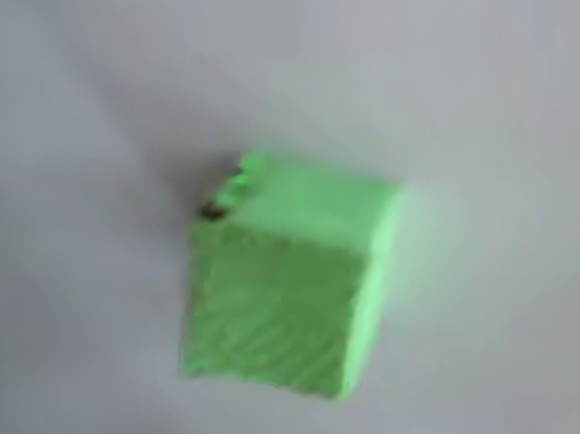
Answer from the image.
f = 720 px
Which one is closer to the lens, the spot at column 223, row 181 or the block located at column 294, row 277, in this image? The closer one is the block located at column 294, row 277.
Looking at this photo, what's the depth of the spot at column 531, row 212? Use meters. 0.130 meters or so.
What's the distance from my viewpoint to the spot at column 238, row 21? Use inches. 5.2 inches or so.
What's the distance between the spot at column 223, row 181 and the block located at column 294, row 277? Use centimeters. ~4.1 centimeters
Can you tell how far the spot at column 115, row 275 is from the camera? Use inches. Approximately 6.8 inches.
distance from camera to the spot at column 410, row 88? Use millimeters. Somewhere near 127 millimeters.
